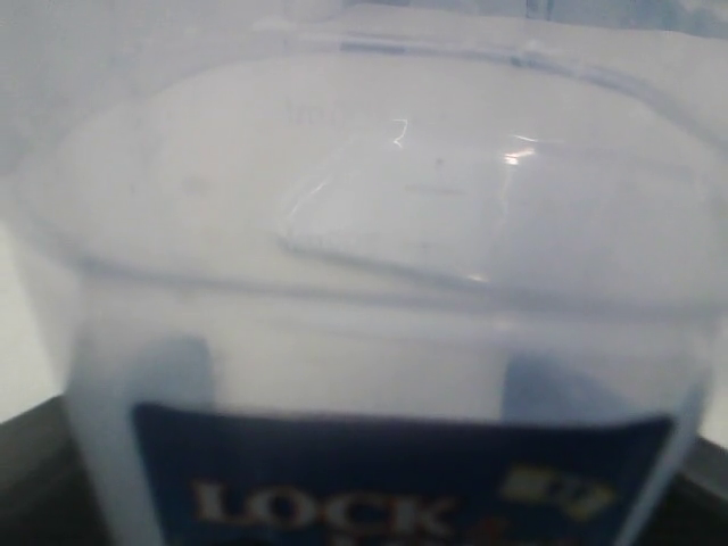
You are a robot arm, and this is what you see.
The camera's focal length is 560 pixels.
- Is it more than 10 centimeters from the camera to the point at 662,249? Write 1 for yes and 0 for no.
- 1
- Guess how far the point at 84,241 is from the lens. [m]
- 0.270 meters.
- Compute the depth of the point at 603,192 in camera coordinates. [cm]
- I'd say 34.0 centimeters.
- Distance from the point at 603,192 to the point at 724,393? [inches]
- roughly 6.3 inches
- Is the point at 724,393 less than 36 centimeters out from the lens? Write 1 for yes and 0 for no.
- 1
